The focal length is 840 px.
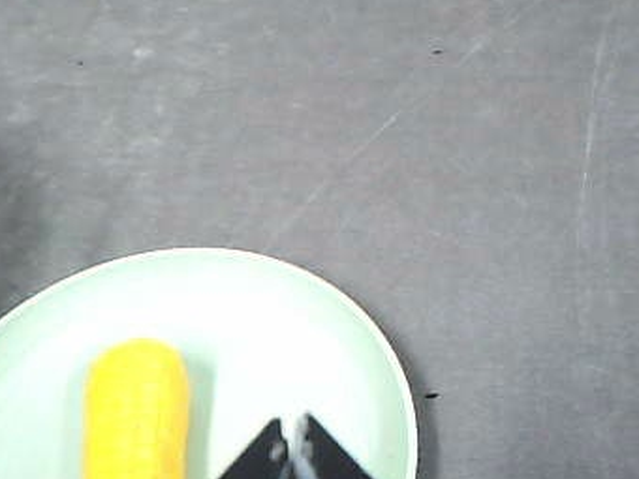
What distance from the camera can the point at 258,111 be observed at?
1.638 ft

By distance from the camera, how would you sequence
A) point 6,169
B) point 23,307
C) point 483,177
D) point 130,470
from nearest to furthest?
point 130,470, point 23,307, point 483,177, point 6,169

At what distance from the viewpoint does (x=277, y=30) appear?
0.55 meters

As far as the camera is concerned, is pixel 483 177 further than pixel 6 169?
No

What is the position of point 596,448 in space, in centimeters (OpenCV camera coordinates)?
(10.9, 8.3, 33.6)

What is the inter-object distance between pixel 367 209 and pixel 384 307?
65mm

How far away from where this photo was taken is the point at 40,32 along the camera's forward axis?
574 mm

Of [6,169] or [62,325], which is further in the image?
[6,169]

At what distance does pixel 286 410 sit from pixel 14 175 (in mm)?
228

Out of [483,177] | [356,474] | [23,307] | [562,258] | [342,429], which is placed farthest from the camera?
[483,177]

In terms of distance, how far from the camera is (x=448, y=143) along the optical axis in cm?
46.6

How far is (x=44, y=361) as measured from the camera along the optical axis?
1.216 feet

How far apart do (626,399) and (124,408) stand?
202 mm

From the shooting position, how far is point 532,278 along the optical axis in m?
0.40

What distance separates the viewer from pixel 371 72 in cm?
51.5

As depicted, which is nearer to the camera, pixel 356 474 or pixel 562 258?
pixel 356 474

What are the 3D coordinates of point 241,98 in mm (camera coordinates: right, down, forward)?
(-47, -84, 509)

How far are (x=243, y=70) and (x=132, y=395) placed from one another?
0.27 m

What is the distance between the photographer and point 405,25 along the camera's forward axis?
546mm

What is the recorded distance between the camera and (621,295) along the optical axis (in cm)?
38.6

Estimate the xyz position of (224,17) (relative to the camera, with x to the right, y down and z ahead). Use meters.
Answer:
(-0.063, -0.147, 0.568)

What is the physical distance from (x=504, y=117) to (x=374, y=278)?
0.14 meters

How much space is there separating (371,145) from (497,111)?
7.4 cm
